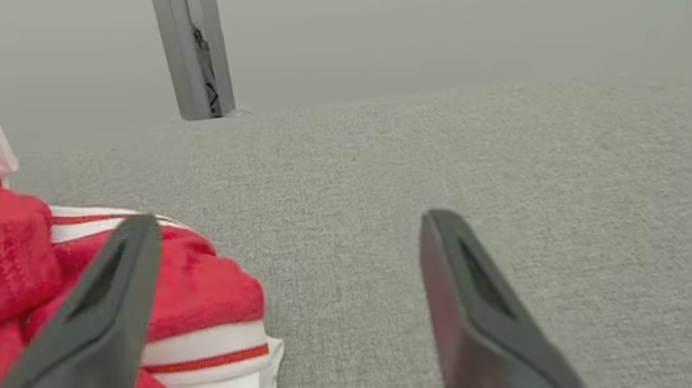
### In this picture, how far from the camera is the spot at column 25, row 3? A rough figure will do. Tell me briefly.
Roughly 65 cm from the viewpoint.

### camera to the spot at column 140, row 158 distance pls
A rough figure will do. Tell me briefly.
Around 39 cm.

### What's the depth to the spot at column 495, row 194? A rough figure will do. Tell me briefly.
Maybe 33 cm.

### What is the distance between the camera and the spot at column 461, row 145? A rough figure will do. Tell me briefly.
37 cm.

### What's the camera depth reading for the spot at column 560, row 225? A rough figure will do. Tell me briefly.
Approximately 30 cm.

